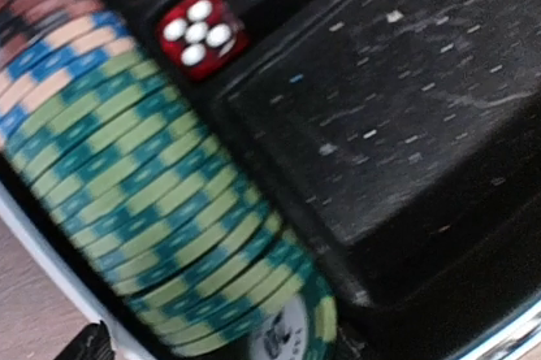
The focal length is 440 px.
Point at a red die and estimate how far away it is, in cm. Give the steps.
Position in the image: (203, 37)
Endpoints: (170, 59), (229, 12)
Size in the image = sqrt((229 - 170)^2 + (59 - 12)^2) = 75 px
Actual size: about 1.7 cm
Distance = focal length * actual size / size in the image = 440 * 1.7 / 75 = 10.0 cm
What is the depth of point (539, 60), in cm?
9.7
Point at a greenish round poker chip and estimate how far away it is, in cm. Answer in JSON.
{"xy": [293, 346], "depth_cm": 9.1}
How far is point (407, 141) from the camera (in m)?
0.106
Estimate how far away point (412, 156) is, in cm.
10.7
